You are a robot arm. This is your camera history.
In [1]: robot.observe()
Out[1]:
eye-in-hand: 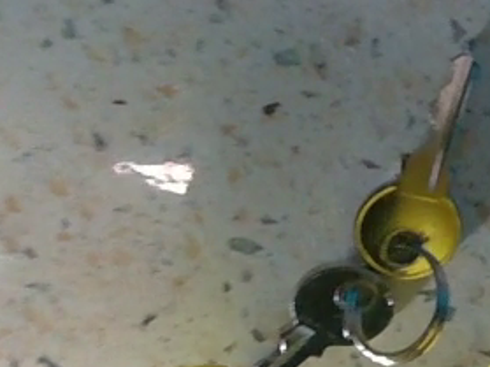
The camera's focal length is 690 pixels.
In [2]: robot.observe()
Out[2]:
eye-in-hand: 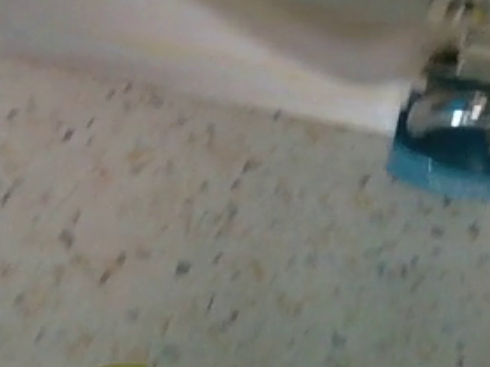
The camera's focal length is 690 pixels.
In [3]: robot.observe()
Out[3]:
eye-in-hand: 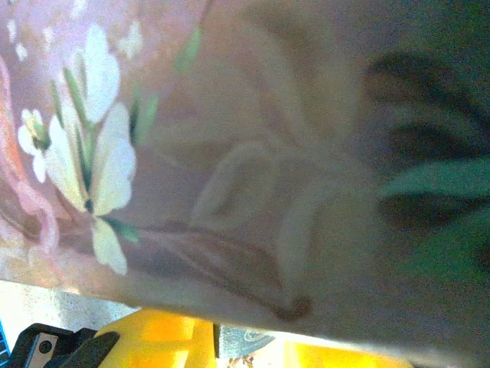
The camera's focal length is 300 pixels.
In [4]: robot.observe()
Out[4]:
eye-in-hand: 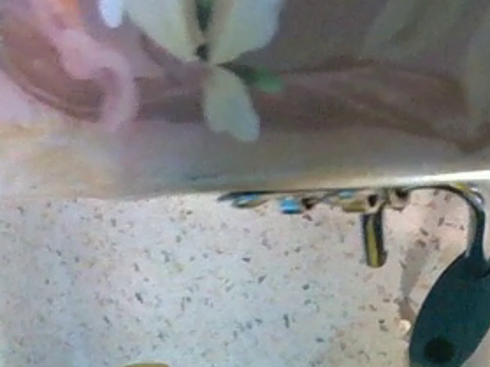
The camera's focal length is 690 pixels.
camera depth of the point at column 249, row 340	0.221 m
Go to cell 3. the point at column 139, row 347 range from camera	0.058 m
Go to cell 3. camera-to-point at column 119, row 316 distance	0.229 m
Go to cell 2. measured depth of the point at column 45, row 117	0.157 m
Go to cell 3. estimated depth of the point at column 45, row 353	0.144 m
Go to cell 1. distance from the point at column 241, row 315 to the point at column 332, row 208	0.022 m
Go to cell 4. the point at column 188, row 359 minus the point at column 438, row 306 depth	0.138 m
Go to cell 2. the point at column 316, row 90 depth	0.122 m
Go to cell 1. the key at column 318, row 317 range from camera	0.097 m
